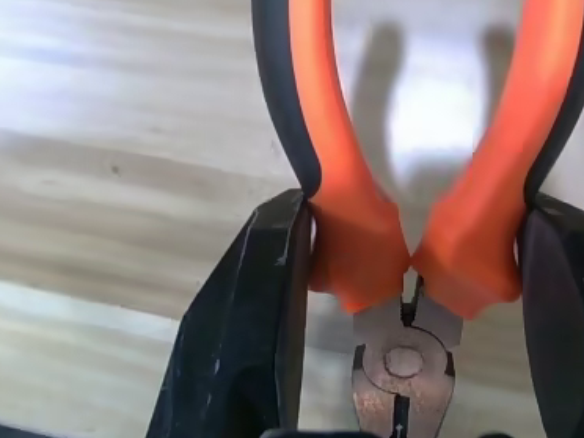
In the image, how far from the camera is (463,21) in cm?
22.4

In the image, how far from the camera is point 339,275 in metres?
0.124

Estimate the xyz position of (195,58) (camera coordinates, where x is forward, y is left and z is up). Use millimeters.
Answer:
(247, 38, 63)

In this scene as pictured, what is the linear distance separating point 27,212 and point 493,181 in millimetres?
210

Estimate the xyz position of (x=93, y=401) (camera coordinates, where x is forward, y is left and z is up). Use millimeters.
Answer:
(258, 77, -71)

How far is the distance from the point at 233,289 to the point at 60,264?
185mm

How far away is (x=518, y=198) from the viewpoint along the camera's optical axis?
108 mm

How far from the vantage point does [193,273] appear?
249mm

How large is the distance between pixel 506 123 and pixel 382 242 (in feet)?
0.108

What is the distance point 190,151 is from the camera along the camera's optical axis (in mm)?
248

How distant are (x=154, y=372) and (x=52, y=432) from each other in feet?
0.159

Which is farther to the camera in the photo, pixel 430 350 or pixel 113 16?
pixel 113 16

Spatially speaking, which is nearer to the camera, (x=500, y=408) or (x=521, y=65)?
(x=521, y=65)

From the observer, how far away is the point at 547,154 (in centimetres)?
10.4

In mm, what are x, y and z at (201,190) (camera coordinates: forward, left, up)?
(247, 34, 11)

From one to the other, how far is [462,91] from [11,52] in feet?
0.598

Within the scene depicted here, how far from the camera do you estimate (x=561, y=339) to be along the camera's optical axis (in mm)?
93

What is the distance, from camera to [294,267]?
0.099m

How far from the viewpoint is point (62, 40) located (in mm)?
258

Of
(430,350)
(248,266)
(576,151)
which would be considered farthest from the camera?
(576,151)

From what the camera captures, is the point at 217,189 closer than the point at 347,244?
No

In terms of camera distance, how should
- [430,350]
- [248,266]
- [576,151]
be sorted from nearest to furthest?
[248,266] < [430,350] < [576,151]

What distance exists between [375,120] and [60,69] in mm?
129
